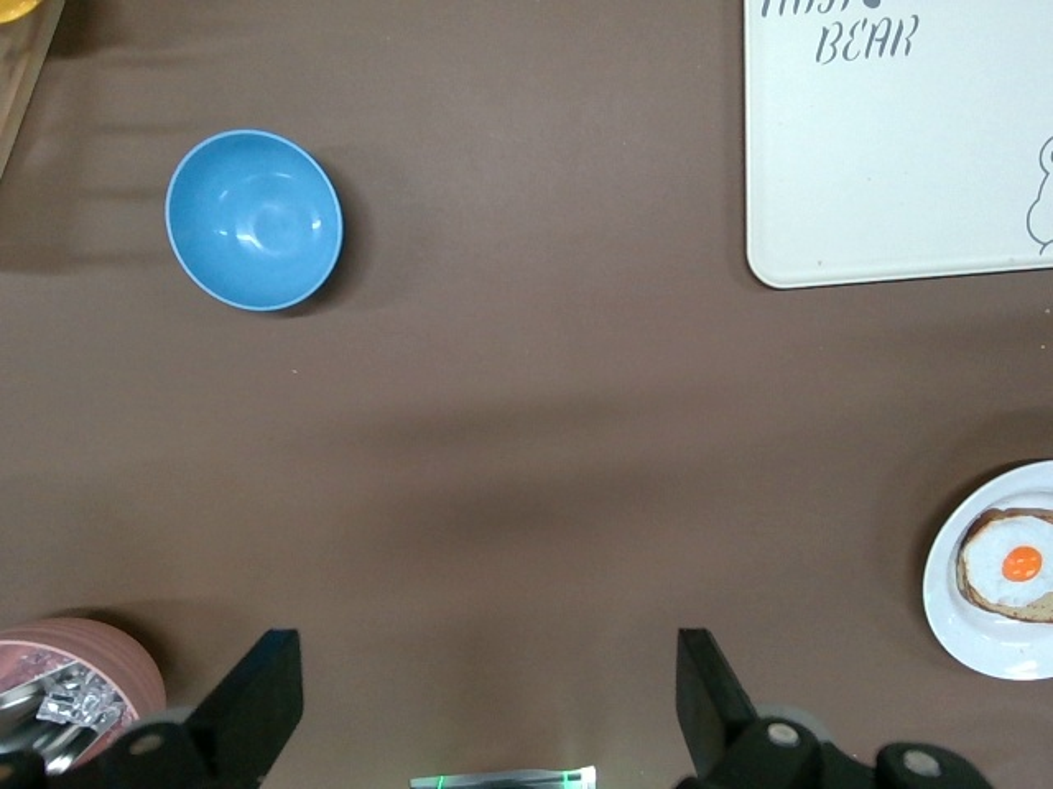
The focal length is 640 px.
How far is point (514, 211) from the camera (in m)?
0.537
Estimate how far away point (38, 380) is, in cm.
56.0
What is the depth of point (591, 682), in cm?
63.6
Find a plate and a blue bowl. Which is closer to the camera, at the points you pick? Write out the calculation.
Plate: pixel (999, 648), depth ≈ 60.6 cm
Blue bowl: pixel (254, 221), depth ≈ 52.2 cm
Comparison: 52.2 < 60.6
Closer: blue bowl
